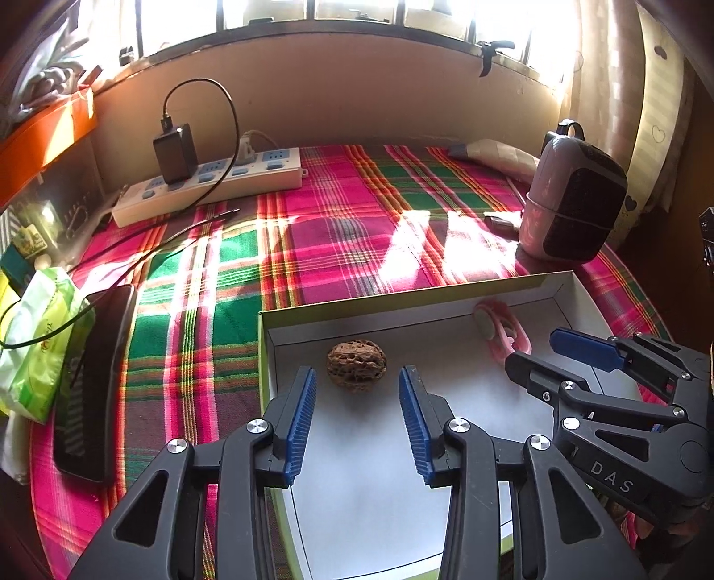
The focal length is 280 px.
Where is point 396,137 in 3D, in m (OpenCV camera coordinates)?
(0.069, -0.289, 0.413)

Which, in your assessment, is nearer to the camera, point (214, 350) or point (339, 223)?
point (214, 350)

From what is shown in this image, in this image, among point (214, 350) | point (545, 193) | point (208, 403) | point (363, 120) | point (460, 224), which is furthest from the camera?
point (363, 120)

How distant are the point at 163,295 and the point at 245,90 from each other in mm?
335

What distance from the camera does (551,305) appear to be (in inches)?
7.79

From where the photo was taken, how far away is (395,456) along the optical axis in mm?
129

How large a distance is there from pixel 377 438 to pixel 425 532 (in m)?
0.061

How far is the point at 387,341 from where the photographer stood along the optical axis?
6.73 inches

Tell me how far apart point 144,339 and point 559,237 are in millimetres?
362

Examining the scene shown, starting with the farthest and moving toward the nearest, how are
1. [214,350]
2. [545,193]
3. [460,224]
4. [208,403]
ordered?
[460,224] → [545,193] → [214,350] → [208,403]

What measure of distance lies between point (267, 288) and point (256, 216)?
96mm

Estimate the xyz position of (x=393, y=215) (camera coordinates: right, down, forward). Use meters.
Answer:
(0.037, -0.087, 0.261)

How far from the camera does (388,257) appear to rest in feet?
0.726

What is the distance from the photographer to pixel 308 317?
5.90 inches

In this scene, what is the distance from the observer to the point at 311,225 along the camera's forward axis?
240 millimetres

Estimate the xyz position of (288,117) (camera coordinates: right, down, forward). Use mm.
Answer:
(-107, -291, 349)

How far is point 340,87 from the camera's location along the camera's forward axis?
1.085 feet

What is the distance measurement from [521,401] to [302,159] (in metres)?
0.378

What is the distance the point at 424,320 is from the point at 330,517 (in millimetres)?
132

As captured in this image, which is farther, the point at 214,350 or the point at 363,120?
the point at 363,120

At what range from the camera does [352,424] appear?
0.138m

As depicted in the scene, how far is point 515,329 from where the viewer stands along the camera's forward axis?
16.2 centimetres

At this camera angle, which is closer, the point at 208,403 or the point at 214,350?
the point at 208,403
